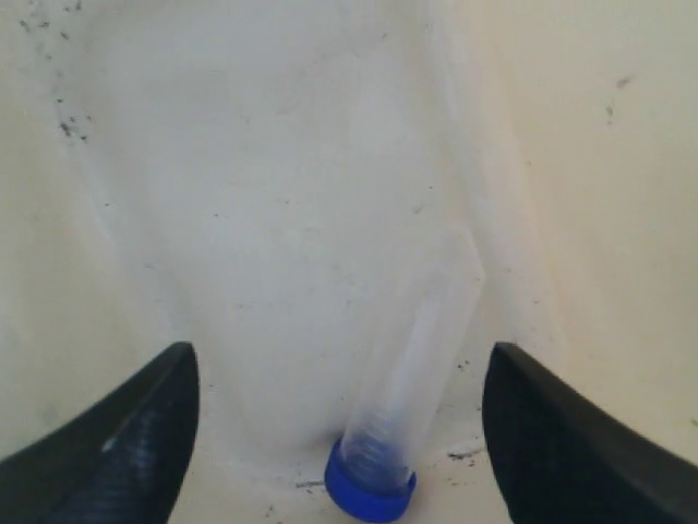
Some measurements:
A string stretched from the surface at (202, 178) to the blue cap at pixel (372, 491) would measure 0.128 m.
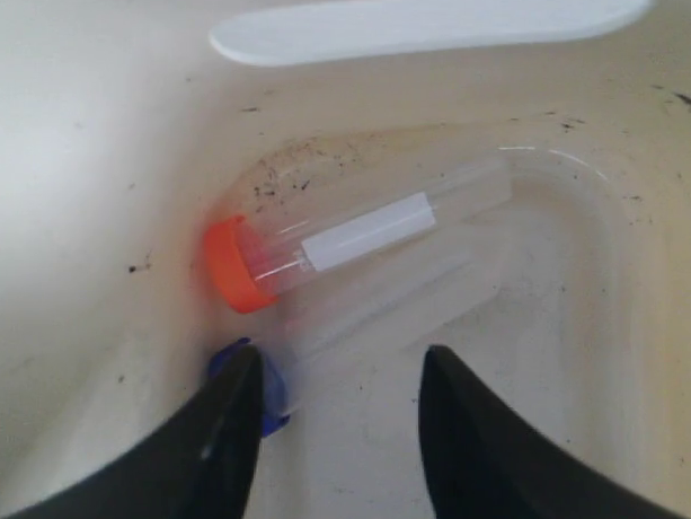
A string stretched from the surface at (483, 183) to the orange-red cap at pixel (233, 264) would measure 0.090 m.
